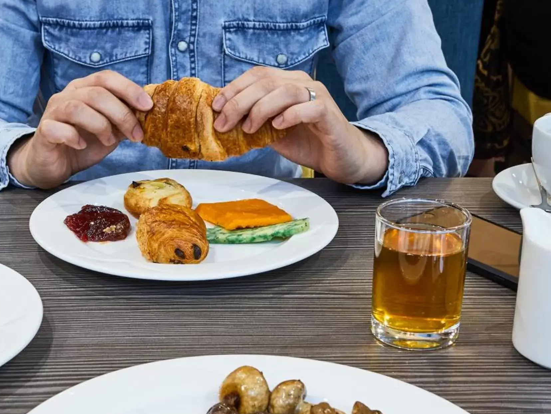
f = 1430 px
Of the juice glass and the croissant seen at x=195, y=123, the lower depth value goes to the juice glass.
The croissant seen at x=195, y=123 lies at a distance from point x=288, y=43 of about 11.7 inches.
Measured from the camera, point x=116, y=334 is 37.9 inches away.
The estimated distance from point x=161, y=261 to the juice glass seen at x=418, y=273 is 8.1 inches.
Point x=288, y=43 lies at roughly 55.1 inches from the camera.
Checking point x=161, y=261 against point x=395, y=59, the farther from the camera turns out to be point x=395, y=59.
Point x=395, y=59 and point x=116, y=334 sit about 20.4 inches from each other.
